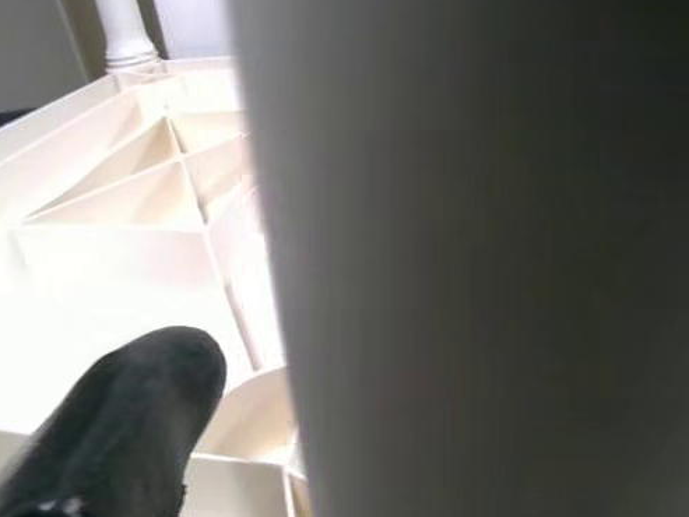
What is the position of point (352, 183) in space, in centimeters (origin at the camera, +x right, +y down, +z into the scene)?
(0.1, -0.6, 4.9)

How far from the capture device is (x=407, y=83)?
0.142 ft

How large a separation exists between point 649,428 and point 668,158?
1.08 inches

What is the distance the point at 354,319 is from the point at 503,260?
0.050 ft

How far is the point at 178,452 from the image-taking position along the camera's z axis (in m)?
0.072

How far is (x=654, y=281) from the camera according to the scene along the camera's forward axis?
1.88 inches

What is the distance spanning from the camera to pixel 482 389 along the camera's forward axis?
55mm

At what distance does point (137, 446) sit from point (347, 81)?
0.047 metres

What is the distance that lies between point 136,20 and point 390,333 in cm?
47.5

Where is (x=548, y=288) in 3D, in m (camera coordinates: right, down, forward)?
(0.018, 0.003, 0.049)

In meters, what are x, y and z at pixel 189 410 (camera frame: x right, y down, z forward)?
(-0.022, 0.021, 0.078)

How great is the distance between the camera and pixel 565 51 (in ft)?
0.132

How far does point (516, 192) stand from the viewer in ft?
0.149

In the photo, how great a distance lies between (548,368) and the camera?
5.3 cm

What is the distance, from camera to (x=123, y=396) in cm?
6.8

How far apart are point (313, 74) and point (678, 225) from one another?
1.23 inches

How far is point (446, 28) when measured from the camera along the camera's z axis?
41 millimetres
